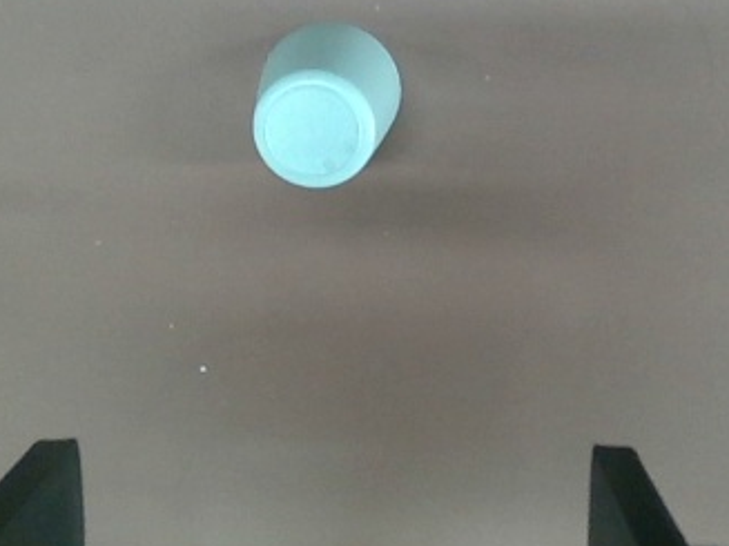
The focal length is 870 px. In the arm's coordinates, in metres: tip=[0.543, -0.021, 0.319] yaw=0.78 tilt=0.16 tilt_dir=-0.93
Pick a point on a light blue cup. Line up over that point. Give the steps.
Light blue cup: pixel (331, 88)
Going straight down, the gripper lands at: (387, 121)
Error right in the picture ≈ -0.023 m
Error up in the picture ≈ 0.025 m
Picture right, in the arm's axes = (cos(yaw), sin(yaw)) = (cos(0.78), sin(0.78)) = (0.711, 0.703)
Picture up, in the arm's axes = (-sin(yaw), cos(yaw)) = (-0.703, 0.711)
Move = error right × picture right + error up × picture up = -0.023 × (0.711, 0.703) + 0.025 × (-0.703, 0.711) = (-0.034, 0.002) m
Goal = tip + move = (0.543, -0.021) + (-0.034, 0.002) = (0.509, -0.019) m
Length of the move = √((-0.034)² + 0.002²) = 0.034 m
Already lined up (within 0.02 m)? 0.034 ≥ 0.02, so no
